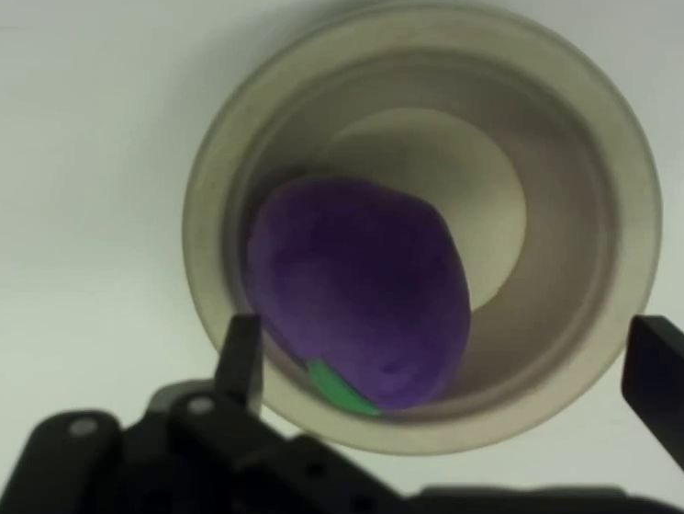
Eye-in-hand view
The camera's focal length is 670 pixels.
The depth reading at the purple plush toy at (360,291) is 18.6 cm.
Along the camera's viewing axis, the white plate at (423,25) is 20.8 cm out.
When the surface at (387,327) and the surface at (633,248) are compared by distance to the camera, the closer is the surface at (387,327).
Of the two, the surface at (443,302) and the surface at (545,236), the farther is the surface at (545,236).
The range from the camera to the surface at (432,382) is 19.8 cm.
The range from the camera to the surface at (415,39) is 20.9 cm.
